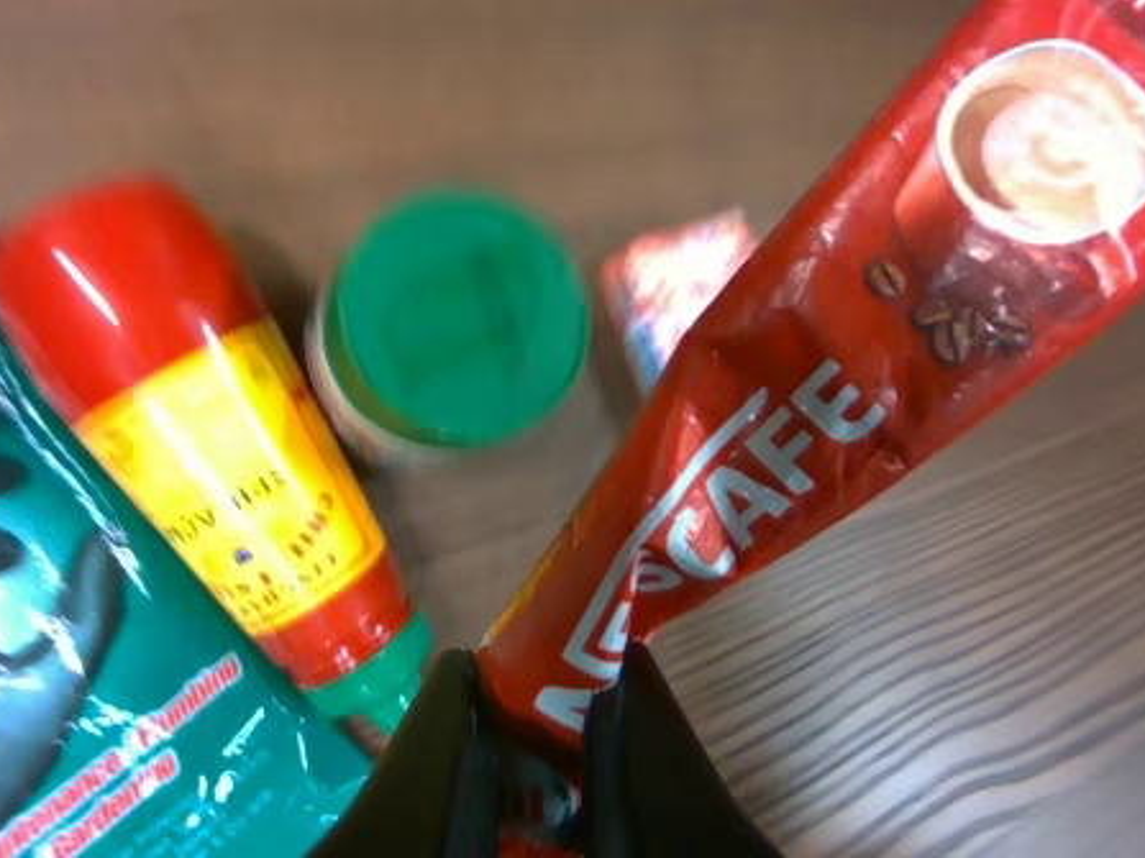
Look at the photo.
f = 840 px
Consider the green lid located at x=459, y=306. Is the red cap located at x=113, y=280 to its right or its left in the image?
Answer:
Left
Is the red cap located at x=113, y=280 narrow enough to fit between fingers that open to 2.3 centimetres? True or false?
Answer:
False
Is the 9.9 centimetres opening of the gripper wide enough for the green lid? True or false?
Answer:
True
